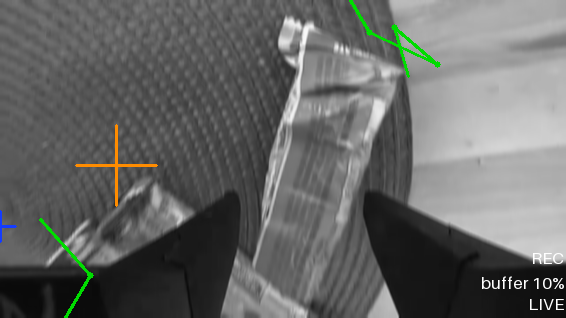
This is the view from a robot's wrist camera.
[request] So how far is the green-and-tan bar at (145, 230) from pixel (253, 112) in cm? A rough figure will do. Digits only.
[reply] 7
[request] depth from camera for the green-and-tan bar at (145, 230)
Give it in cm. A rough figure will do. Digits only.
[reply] 12
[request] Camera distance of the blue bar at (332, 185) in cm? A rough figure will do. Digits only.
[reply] 10
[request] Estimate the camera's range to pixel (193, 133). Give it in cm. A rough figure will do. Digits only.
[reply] 11
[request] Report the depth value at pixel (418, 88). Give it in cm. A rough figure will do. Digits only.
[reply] 10
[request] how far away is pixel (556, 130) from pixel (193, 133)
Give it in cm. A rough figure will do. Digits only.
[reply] 14
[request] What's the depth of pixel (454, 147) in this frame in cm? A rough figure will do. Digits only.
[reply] 11
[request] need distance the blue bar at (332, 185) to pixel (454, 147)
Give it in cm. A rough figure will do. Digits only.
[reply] 5
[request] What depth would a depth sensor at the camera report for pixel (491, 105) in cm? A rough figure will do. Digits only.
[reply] 10
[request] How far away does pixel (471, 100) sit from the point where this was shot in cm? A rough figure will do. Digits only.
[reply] 10
